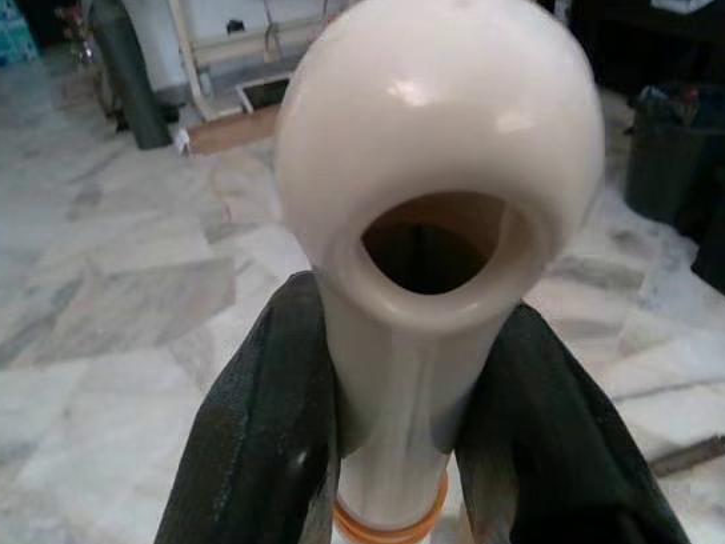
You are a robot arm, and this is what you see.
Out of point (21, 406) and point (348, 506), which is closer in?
Point (348, 506).
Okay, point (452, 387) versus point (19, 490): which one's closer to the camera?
Point (452, 387).
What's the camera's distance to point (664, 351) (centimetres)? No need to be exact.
106 cm.
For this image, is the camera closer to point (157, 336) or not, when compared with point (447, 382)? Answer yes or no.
No.
